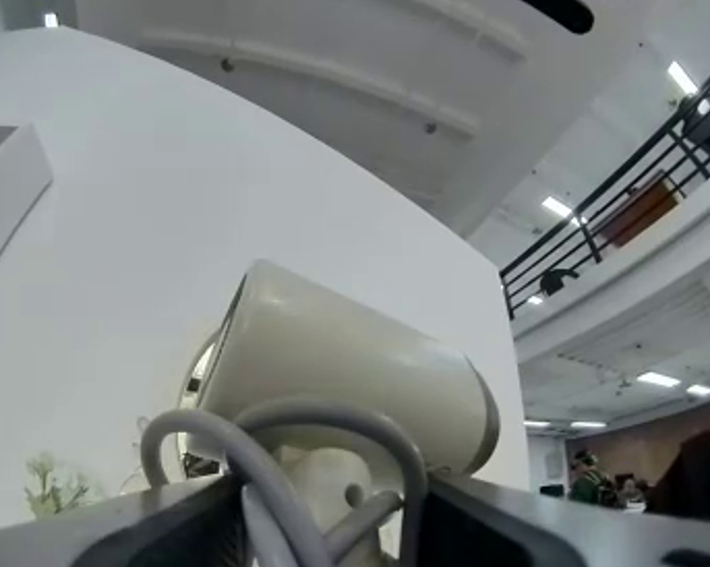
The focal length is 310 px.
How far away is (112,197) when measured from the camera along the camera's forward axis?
2.883ft

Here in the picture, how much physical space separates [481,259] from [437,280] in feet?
1.18

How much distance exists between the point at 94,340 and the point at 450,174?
5.62 metres

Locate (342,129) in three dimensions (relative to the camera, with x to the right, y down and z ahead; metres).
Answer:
(-0.164, -2.455, 4.756)

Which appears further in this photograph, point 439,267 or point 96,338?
point 439,267

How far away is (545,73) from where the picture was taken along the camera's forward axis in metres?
3.78

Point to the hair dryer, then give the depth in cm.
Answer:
(352, 379), 9.9 cm

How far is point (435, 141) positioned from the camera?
4.88 m

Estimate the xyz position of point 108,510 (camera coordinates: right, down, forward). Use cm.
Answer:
(-6.4, 5.9, 5.4)

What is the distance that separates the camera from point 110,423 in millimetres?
537

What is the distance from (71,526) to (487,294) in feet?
4.61

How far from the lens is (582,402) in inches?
167.39

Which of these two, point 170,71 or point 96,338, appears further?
point 170,71

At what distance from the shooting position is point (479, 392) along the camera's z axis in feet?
0.40

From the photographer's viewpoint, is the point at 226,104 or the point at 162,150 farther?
the point at 226,104

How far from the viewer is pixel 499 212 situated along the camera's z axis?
5614 mm

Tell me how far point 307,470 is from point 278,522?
0.75 inches

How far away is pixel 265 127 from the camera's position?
4.527ft
